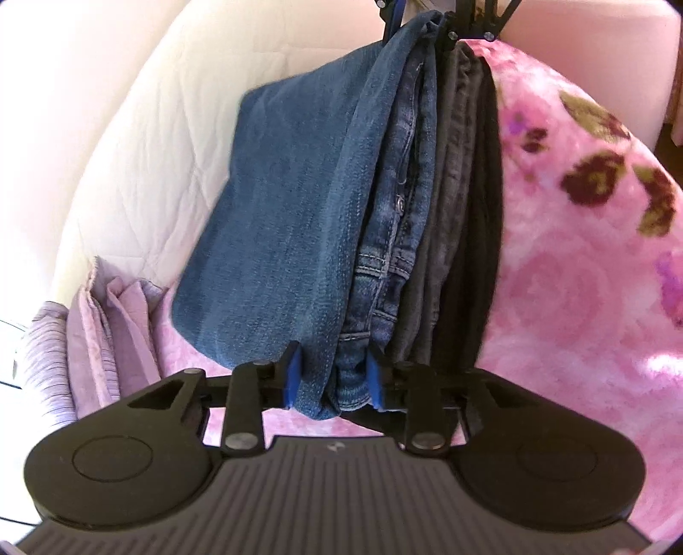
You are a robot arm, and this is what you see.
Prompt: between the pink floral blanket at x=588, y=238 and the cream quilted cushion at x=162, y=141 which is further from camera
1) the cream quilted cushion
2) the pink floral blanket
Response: 1

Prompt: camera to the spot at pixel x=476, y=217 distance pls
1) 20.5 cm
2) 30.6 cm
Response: 1

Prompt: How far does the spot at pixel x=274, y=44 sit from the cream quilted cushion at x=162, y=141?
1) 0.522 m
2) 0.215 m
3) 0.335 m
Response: 2

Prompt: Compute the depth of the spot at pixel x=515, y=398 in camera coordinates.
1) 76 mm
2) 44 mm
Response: 1

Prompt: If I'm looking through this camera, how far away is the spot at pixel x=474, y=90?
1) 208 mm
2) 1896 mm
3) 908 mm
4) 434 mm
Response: 1

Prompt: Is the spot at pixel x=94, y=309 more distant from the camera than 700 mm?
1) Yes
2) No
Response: 2

